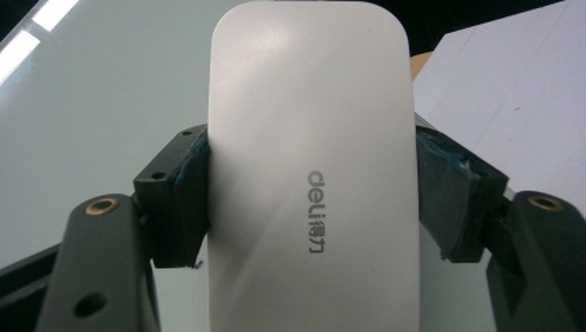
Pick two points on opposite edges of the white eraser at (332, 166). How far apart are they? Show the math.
Physical span ≈ 6.6 cm
Endpoints: (210, 166), (415, 166)
Apparent span = 415 − 210 = 205 px
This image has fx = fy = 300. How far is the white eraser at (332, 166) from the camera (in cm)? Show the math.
Distance = focal length × physical span / apparent span = 300 × 6.6 / 205 = 9.7 cm
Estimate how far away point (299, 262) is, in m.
0.094
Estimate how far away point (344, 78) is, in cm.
9.9
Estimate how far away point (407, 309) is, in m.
0.093
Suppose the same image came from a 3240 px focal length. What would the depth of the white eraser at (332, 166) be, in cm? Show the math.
Distance = focal length × physical span / apparent span = 3240 × 6.6 / 205 = 104.3 cm
